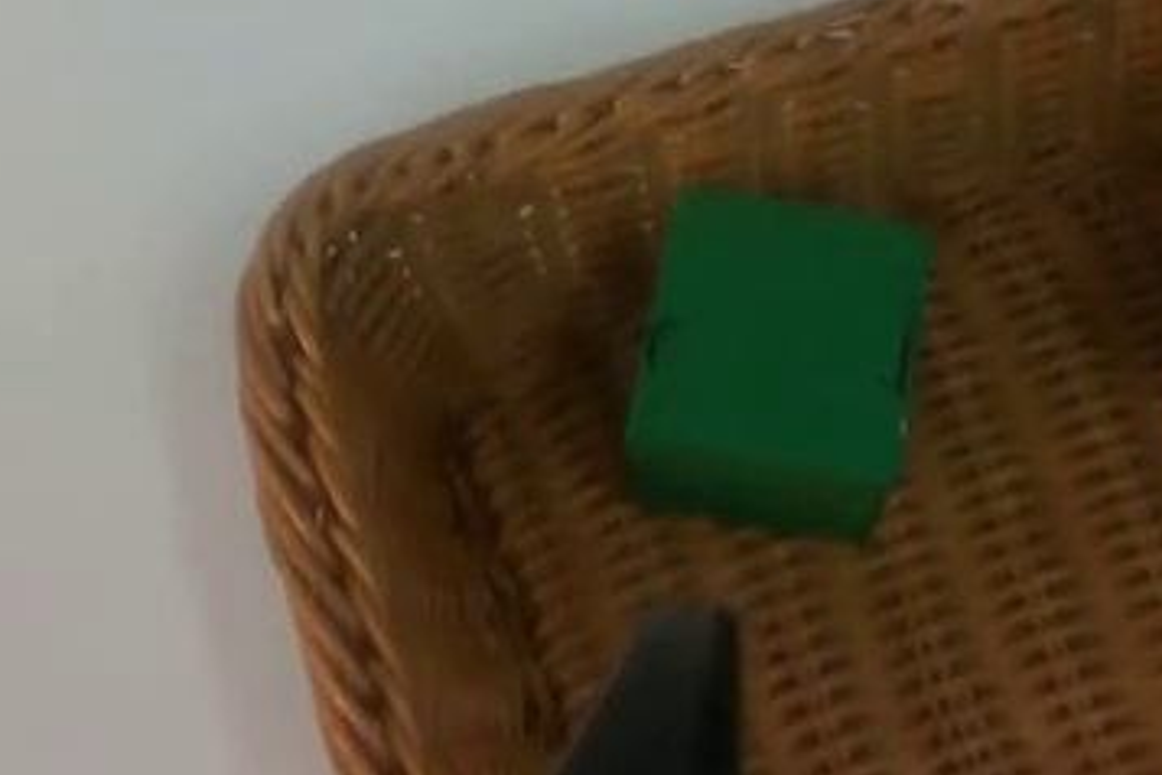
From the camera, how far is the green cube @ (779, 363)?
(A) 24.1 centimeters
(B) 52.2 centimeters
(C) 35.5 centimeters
C
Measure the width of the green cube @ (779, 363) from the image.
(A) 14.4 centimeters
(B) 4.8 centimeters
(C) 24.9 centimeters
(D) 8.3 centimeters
B
